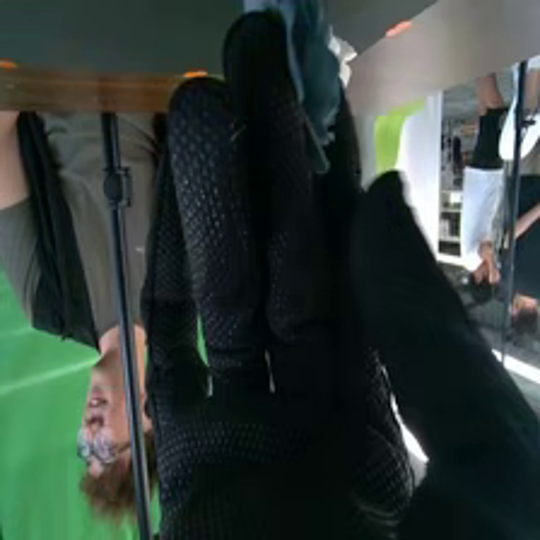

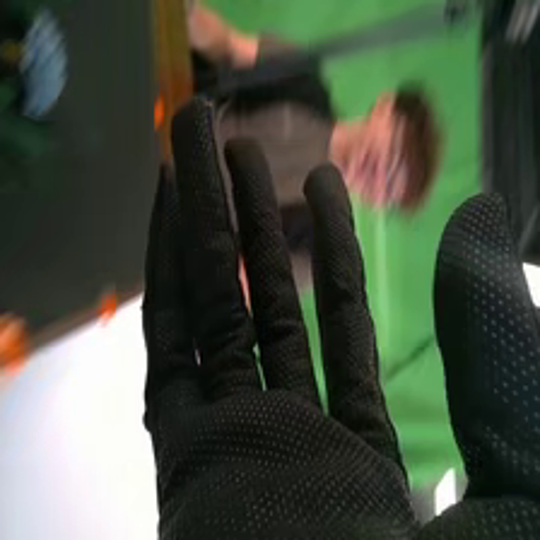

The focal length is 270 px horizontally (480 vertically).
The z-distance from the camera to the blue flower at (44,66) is 0.183 m.
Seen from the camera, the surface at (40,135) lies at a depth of 0.191 m.
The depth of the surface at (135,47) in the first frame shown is 0.213 m.
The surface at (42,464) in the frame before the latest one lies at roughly 1.077 m from the camera.
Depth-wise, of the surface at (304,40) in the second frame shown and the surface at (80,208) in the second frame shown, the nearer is the surface at (80,208) in the second frame shown.
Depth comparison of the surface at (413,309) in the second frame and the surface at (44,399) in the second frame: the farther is the surface at (413,309) in the second frame.
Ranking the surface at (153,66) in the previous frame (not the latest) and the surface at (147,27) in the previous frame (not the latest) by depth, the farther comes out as the surface at (153,66) in the previous frame (not the latest).
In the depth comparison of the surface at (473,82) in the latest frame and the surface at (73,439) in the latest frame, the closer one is the surface at (73,439) in the latest frame.
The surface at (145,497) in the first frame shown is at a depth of 0.437 m.
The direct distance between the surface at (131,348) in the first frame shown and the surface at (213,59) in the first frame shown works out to 0.285 m.
